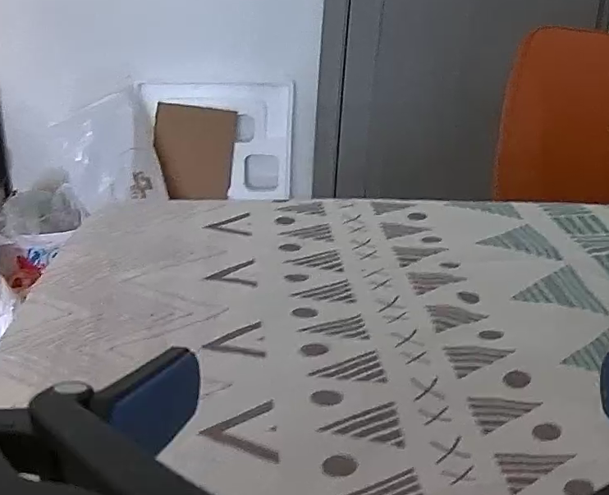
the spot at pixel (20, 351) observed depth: 37.9 cm.
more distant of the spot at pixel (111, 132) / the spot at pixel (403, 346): The spot at pixel (111, 132).
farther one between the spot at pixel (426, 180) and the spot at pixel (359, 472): The spot at pixel (426, 180).
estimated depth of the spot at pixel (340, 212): 57.3 cm.
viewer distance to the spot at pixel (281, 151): 177.1 cm.
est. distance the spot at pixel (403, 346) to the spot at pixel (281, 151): 142.4 cm.
